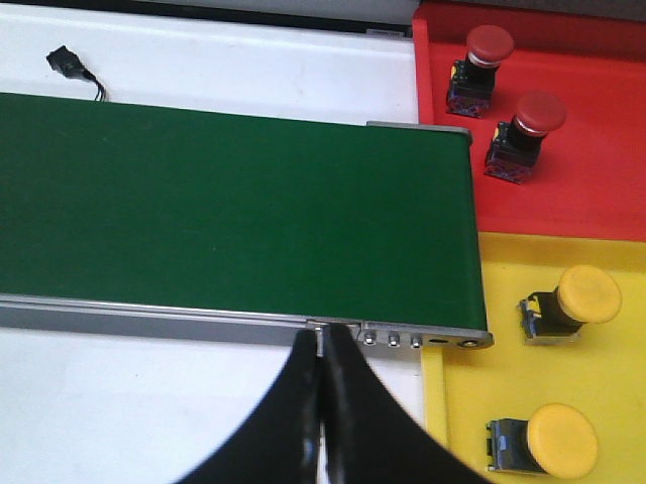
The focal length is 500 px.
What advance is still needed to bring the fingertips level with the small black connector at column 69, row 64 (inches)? 14.8 inches
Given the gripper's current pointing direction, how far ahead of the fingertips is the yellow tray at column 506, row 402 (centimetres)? 18.5 centimetres
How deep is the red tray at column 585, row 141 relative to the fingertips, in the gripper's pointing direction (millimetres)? 362 millimetres
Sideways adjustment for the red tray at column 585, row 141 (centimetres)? Right by 23.8 centimetres
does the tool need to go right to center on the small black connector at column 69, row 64 No
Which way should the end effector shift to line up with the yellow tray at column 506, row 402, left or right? Right
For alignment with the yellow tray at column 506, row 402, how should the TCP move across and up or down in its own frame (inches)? Right by 4.9 inches, down by 6.4 inches
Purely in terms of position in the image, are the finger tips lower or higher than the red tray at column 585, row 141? Lower
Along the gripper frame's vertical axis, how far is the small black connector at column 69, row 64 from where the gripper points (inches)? Up by 2.1 inches
